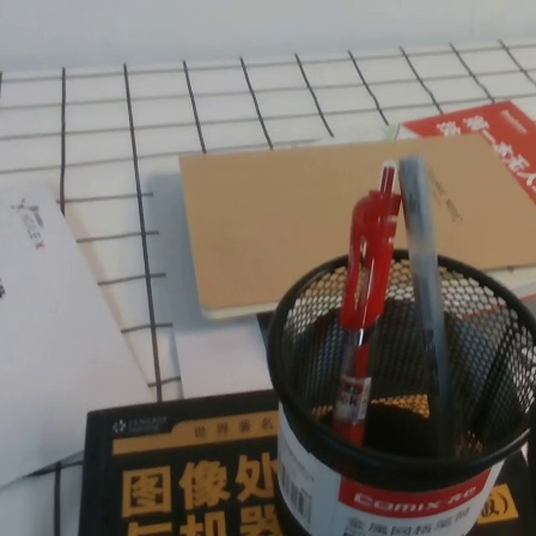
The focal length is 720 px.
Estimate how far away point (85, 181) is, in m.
0.49
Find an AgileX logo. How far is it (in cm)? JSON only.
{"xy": [30, 212], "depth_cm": 45.1}
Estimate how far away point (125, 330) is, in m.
0.39
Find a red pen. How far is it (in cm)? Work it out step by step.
Position in the image: (375, 212)
Edge pixels: (344, 298), (384, 304)
Size in pixels = sqrt((384 - 344)^2 + (304 - 298)^2) = 40 px
True size: about 1.4 cm
Distance from the camera = focal length * true size / size in pixels = 720 * 1.4 / 40 = 25.2 cm
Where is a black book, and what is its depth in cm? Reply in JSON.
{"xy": [178, 467], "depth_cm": 30.1}
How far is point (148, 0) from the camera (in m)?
0.57
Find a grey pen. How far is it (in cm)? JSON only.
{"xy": [413, 168], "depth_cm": 24.0}
